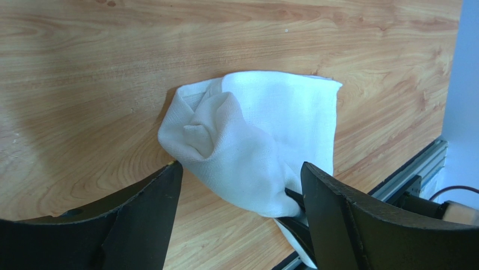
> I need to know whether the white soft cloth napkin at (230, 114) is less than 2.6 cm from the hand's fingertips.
no
